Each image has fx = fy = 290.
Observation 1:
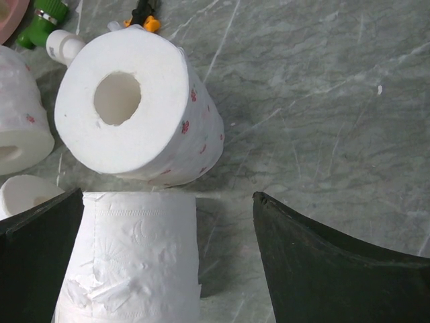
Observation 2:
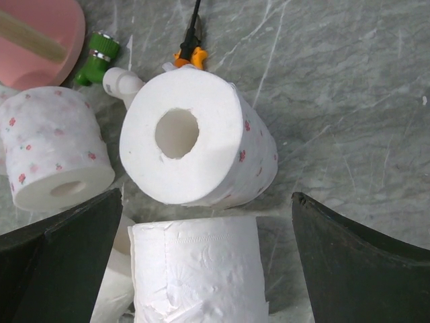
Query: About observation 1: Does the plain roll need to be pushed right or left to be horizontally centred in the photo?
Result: Right
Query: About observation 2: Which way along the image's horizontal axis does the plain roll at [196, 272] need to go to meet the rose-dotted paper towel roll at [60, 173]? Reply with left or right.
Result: Left
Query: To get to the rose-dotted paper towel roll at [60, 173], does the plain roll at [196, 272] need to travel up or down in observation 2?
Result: Up
